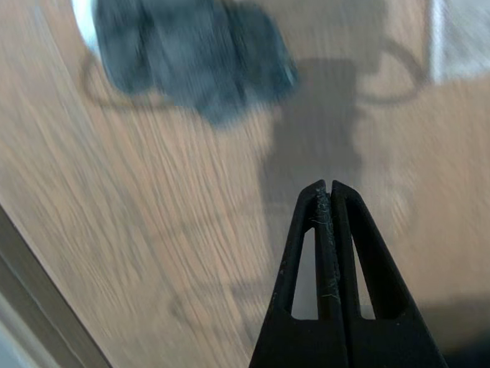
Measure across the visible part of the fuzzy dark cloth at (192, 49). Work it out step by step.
Actual span ~ 14.6 cm
Edge pixels: (94, 15), (295, 85)
Span in the image = sqrt((295 - 94)**2 + (85 - 15)**2) = 213 px
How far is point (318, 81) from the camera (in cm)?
33.2
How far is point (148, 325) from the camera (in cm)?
49.7
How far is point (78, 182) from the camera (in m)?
0.374
